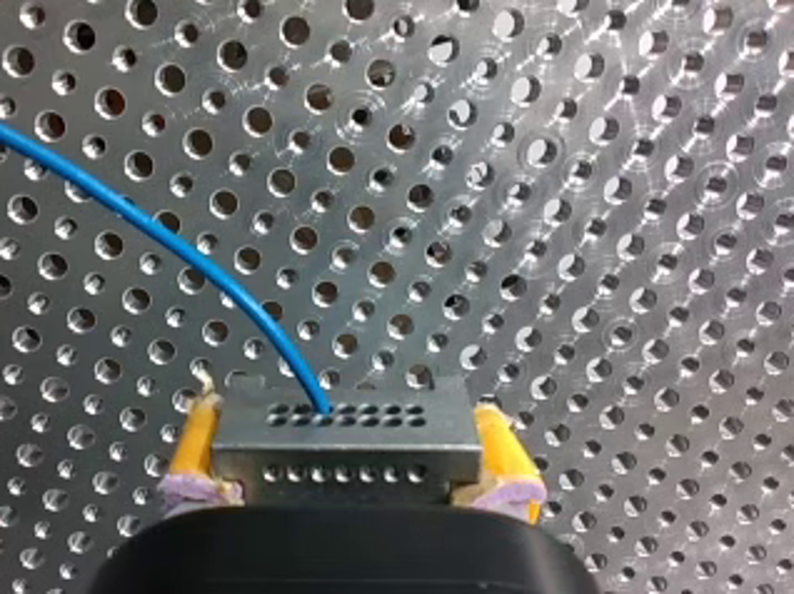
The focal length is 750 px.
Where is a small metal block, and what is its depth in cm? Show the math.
Position in the image: (388, 450)
Opposite edges: (216, 439), (478, 442)
Size in the image = sqrt((478 - 216)^2 + (442 - 439)^2) = 262 px
Real size: about 3.9 cm
Depth = focal length * real size / size in the image = 750 * 3.9 / 262 = 11.2 cm
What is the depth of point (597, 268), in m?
0.252
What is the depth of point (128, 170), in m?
0.237
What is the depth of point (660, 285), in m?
0.255
